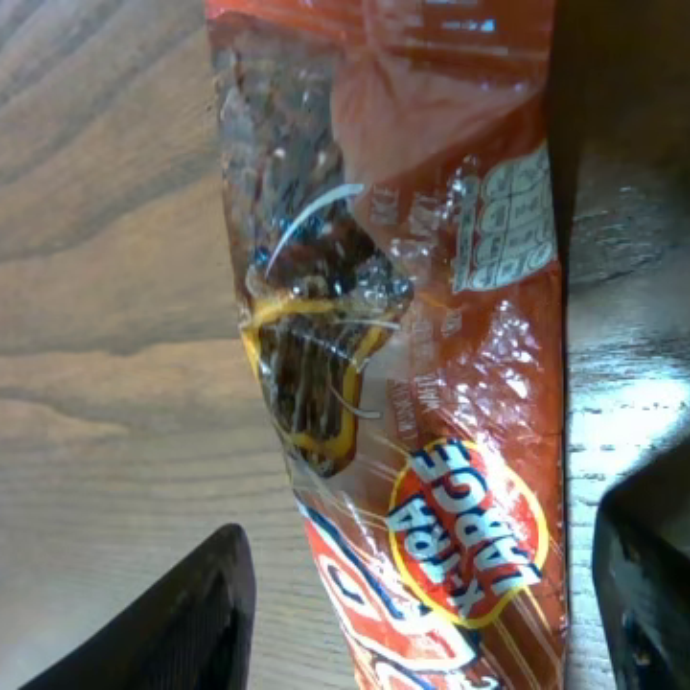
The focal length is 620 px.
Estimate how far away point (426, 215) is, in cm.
7.0
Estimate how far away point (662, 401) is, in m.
0.083
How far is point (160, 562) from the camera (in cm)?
18.7
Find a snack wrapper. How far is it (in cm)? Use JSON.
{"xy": [380, 106], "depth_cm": 6.8}
